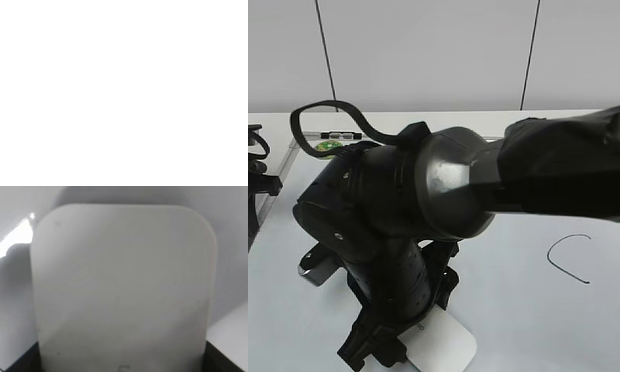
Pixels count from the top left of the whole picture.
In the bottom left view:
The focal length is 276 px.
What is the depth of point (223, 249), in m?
0.136
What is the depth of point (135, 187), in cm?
11.9
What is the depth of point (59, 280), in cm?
9.0
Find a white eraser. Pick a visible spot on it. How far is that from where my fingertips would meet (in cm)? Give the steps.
Where the fingertips would meet: pixel (120, 357), depth ≈ 12.1 cm
White eraser: pixel (122, 299), depth ≈ 9.2 cm
Ahead = object depth - fingertip depth = 9.2 - 12.1 = -2.9 cm
Right of the fingertips ≈ 0.1 cm
Down from the fingertips ≈ -2.6 cm
Straight-line distance = √(ahead² + right² + down²) = √((-2.9)² + 0.1² + (-2.6)²) = 3.9 cm
